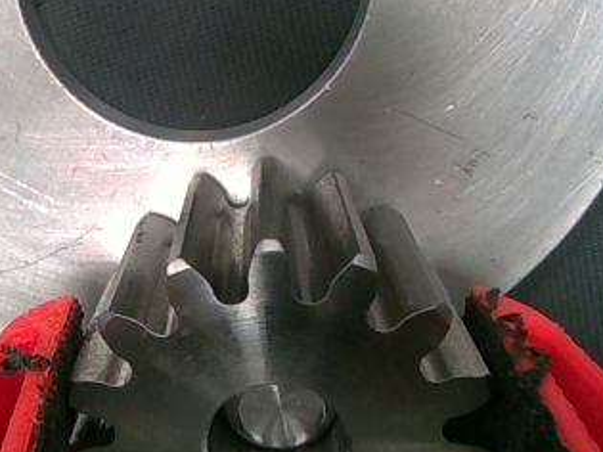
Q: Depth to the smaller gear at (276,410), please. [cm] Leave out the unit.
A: 9.1
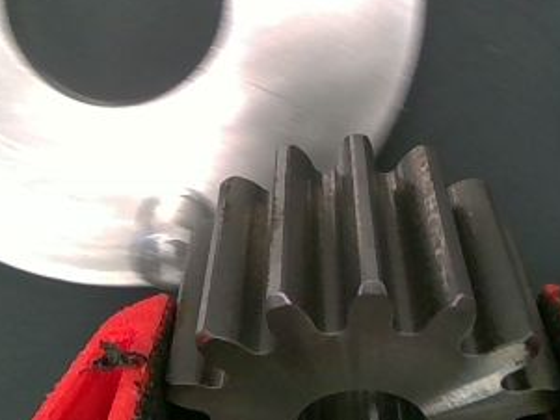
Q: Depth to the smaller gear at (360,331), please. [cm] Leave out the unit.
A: 8.0
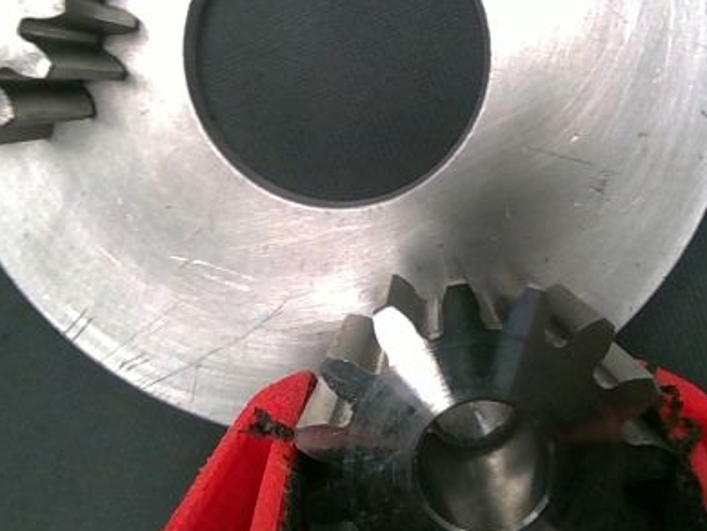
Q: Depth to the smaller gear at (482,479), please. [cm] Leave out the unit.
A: 8.0
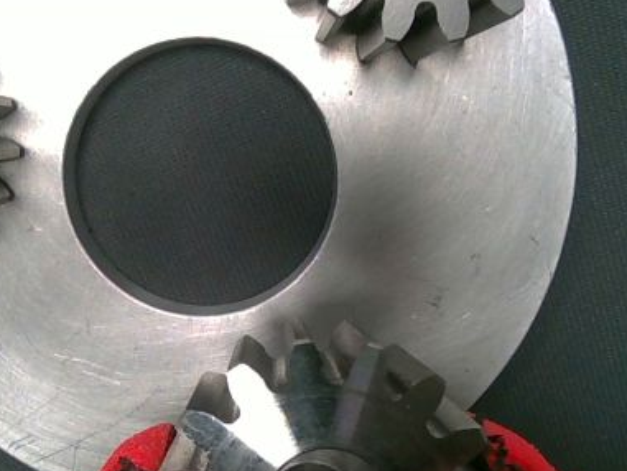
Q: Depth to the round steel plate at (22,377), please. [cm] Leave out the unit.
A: 12.0
